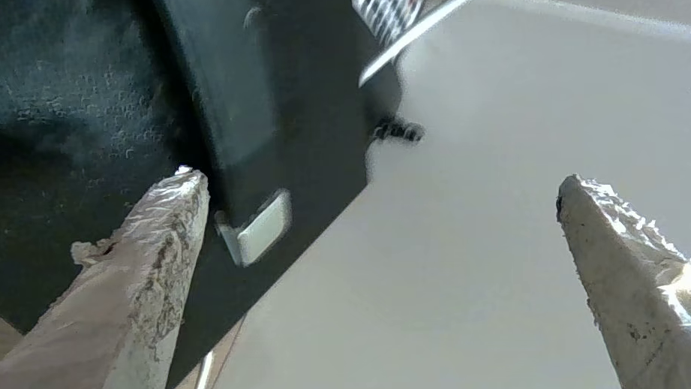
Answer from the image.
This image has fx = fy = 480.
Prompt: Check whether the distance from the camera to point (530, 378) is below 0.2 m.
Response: no

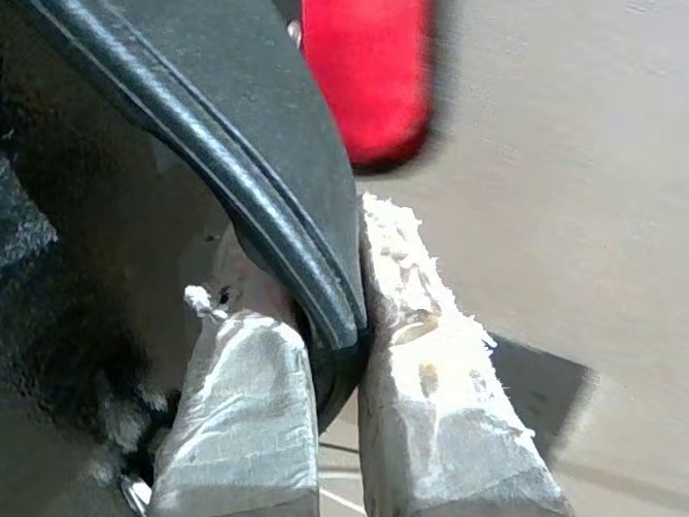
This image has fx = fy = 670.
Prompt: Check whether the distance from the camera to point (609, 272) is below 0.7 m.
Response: yes

